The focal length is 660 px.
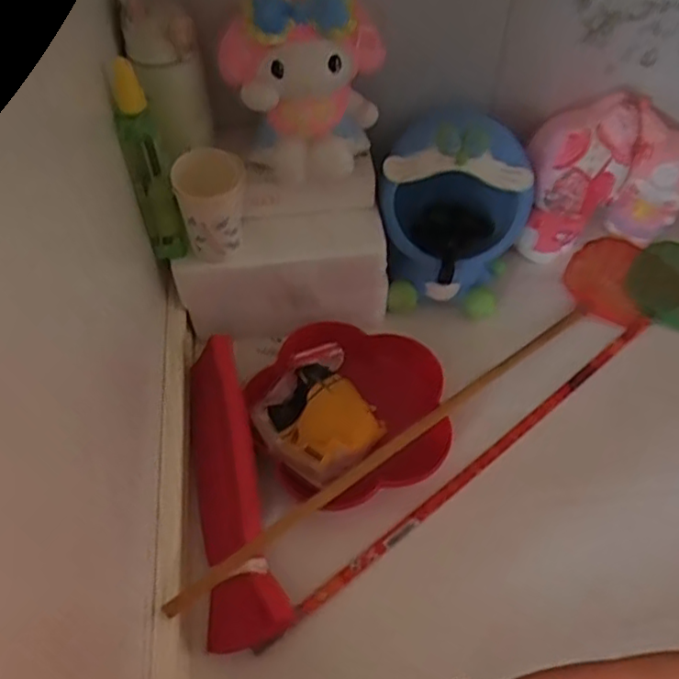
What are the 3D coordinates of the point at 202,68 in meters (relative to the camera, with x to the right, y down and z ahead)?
(-0.133, -0.264, 0.642)

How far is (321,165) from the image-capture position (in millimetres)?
668

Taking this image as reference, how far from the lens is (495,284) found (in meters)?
0.828

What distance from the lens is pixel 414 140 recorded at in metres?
0.934

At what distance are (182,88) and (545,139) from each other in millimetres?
378

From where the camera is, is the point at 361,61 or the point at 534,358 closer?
the point at 361,61

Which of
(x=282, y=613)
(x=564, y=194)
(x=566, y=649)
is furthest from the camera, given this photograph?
(x=564, y=194)

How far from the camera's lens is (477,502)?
64.5 centimetres

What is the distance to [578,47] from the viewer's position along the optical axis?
733 mm

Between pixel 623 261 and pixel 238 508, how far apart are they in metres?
0.590

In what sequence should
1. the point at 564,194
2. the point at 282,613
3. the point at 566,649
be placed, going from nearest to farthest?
the point at 282,613 < the point at 566,649 < the point at 564,194

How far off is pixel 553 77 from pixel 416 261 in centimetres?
26.9

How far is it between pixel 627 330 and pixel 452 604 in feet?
1.266

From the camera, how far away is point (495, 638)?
0.628 m

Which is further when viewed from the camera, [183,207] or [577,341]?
[577,341]

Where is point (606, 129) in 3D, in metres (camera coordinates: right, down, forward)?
(0.287, -0.226, 0.710)

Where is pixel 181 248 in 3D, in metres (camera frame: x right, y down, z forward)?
(-0.164, -0.094, 0.683)

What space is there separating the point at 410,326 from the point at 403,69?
0.333m

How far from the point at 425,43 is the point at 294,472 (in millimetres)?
537

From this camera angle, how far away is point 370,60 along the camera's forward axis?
631mm

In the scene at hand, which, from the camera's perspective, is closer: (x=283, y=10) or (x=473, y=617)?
(x=283, y=10)

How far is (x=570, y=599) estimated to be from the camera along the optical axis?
631 mm

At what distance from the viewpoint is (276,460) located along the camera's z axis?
2.124ft
